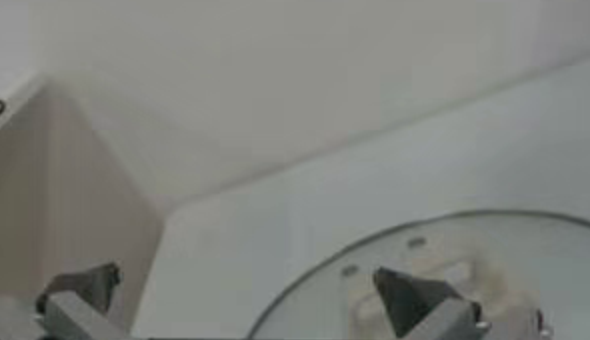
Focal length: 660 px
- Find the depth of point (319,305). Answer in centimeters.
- about 48.8 cm
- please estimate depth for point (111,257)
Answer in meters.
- about 0.777 m
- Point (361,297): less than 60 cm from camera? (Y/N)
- Y
